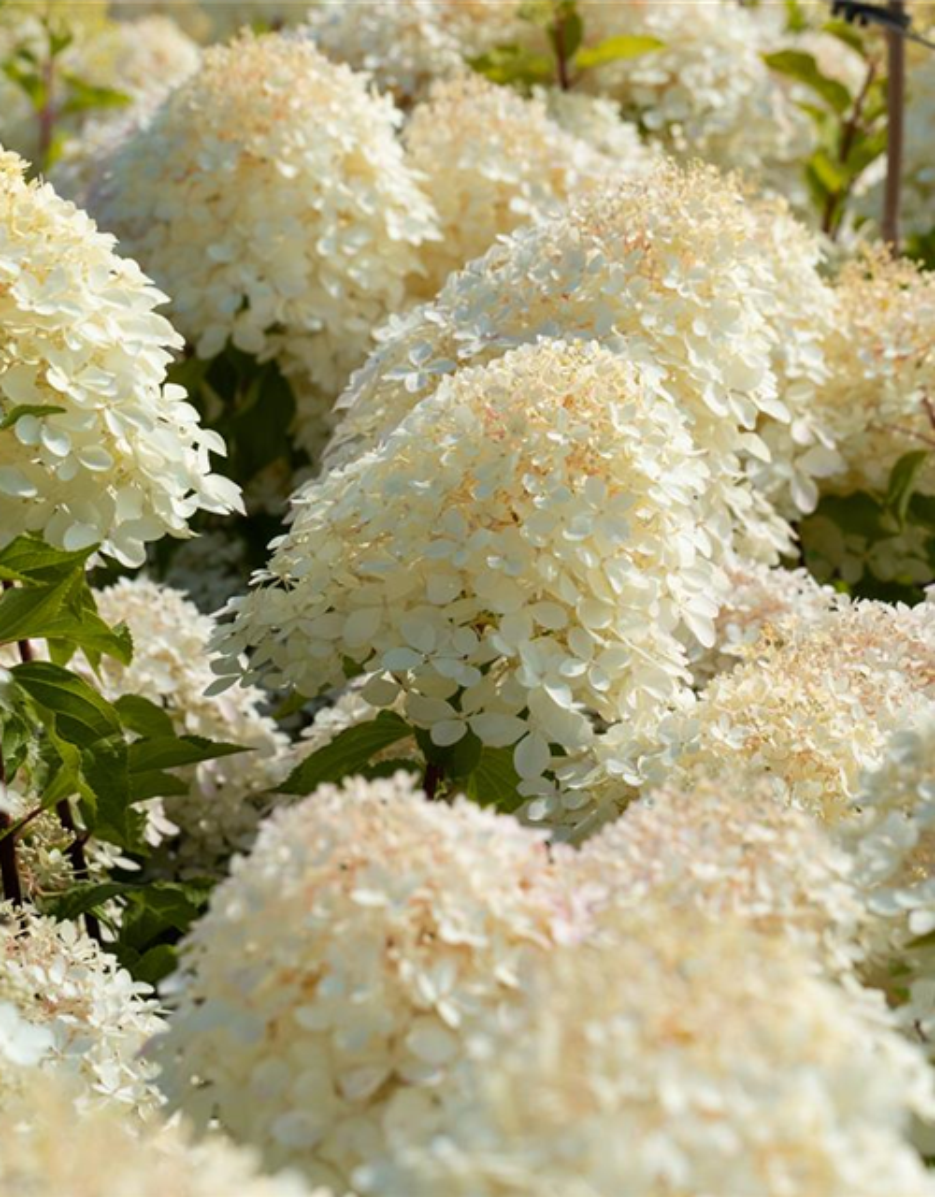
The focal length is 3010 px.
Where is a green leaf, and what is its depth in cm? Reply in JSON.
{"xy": [346, 752], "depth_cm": 108.3}
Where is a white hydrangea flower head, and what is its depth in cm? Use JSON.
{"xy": [636, 305], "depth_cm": 114.7}
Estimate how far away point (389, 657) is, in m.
1.01
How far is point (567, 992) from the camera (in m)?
0.76
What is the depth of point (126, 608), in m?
1.31
